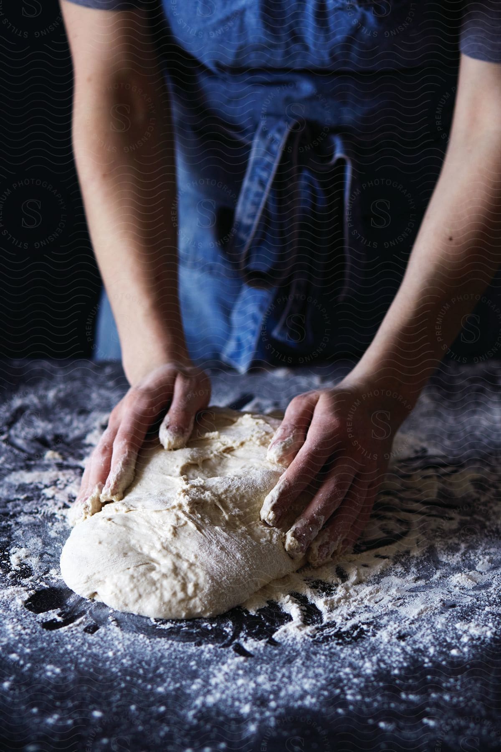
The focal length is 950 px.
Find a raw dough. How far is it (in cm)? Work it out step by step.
Position in the image: (185, 525)
Endpoints: (85, 597), (279, 421)
Size in the image = sqrt((279 - 85)^2 + (597 - 421)^2) = 262 px
Real size ≈ 24.0 cm
Distance from the camera = focal length * real size / size in the image = 950 * 24.0 / 262 = 87.0 cm
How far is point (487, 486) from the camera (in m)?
1.07
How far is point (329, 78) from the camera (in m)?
1.10
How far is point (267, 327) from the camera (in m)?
1.26
